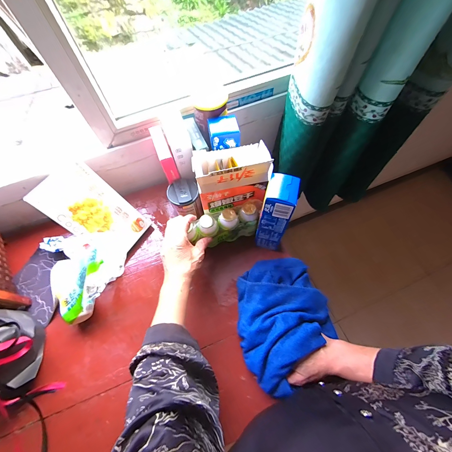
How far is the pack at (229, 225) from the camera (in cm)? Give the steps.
Endpoints: (187, 236), (259, 215)
Real span ≈ 15.8 cm
Span in the image = √((259 - 187)² + (236 - 215)²) = 75 px
Focal length ≈ 230 px
Depth = focal length × real span / span in the image = 230 × 15.8 / 75 = 48.5 cm
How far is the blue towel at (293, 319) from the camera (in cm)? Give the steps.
Endpoints: (283, 258), (283, 397)
Real span ≈ 26.3 cm
Span in the image = 397 - 258 = 139 px
Depth = focal length × real span / span in the image = 230 × 26.3 / 139 = 43.5 cm
